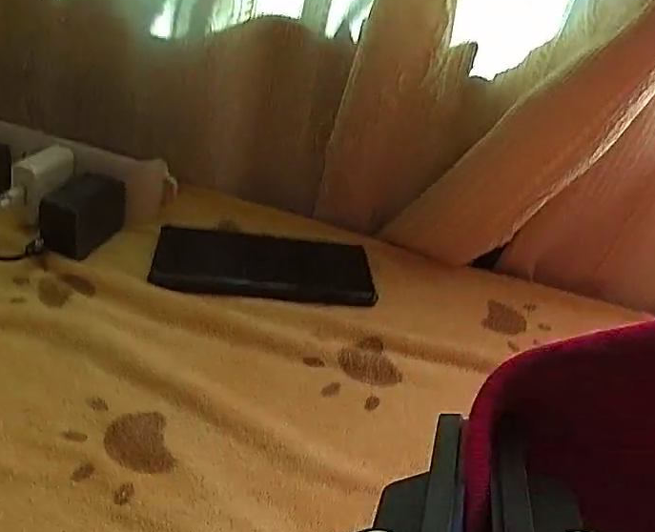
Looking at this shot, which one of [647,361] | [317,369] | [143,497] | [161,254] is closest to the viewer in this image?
[647,361]

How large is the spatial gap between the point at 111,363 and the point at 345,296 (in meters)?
0.173

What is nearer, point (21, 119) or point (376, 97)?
point (376, 97)

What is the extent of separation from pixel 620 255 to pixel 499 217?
0.448ft

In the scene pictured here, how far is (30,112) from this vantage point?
0.538 metres

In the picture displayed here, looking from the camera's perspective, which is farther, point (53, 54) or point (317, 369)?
point (53, 54)

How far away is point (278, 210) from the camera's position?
20.31 inches

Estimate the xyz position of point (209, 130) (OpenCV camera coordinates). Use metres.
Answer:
(-0.106, -0.115, 0.497)

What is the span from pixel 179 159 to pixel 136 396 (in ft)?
0.846

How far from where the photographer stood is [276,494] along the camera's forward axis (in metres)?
0.278

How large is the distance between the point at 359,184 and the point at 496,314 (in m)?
0.153

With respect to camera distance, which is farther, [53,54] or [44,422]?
[53,54]

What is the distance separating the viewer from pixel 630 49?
0.302 metres

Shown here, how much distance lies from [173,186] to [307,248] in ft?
0.404

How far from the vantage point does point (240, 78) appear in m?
0.474

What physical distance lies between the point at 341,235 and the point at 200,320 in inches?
6.53

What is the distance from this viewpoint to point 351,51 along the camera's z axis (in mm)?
442

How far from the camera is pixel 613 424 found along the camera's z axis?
4.03 inches

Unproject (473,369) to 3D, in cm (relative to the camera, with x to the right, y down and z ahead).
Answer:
(9.7, 7.0, 38.3)

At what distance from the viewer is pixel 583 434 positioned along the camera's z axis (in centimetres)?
10.5

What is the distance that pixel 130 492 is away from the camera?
10.32 inches

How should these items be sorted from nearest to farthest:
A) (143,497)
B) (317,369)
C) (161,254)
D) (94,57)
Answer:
(143,497) < (317,369) < (161,254) < (94,57)

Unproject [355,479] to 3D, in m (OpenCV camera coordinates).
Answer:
(0.011, 0.110, 0.293)
